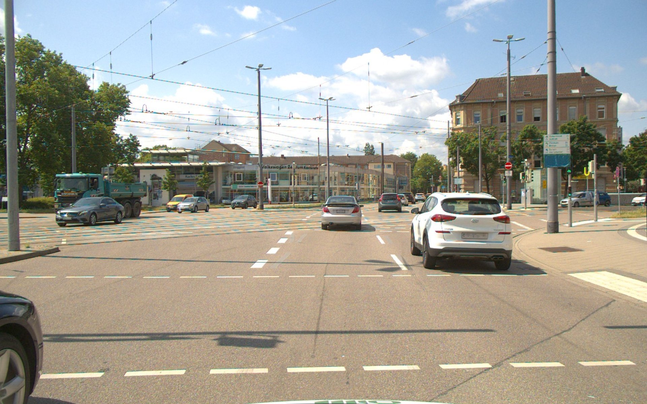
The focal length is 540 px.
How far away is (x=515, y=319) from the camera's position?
689cm

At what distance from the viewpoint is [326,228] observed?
22652 millimetres

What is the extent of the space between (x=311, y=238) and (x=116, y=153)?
63.7 meters

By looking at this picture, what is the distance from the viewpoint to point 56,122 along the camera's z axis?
216 feet

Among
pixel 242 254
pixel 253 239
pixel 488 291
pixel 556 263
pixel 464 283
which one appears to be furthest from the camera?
pixel 253 239

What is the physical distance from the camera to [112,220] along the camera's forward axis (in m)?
30.0

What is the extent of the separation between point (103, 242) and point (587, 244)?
14.8 meters

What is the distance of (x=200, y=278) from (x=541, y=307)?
5.98 m

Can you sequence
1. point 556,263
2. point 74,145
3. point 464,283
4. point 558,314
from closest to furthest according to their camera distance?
point 558,314
point 464,283
point 556,263
point 74,145

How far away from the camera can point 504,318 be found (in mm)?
7069

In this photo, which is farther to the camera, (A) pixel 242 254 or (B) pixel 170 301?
(A) pixel 242 254

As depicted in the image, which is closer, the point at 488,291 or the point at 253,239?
the point at 488,291

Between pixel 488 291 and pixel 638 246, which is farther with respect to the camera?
pixel 638 246

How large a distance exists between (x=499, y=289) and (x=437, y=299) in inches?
62.4

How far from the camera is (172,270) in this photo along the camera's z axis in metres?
11.3

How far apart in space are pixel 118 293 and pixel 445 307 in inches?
199

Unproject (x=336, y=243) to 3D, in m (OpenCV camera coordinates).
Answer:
(0.24, 1.37, 17.55)

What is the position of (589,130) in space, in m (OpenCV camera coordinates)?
(36.56, -9.19, 76.33)

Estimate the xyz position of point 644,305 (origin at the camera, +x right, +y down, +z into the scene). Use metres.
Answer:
(4.64, 1.50, 8.01)

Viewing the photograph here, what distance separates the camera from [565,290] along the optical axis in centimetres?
930

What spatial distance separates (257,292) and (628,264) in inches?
330

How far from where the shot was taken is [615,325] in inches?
262

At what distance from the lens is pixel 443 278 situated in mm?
10477
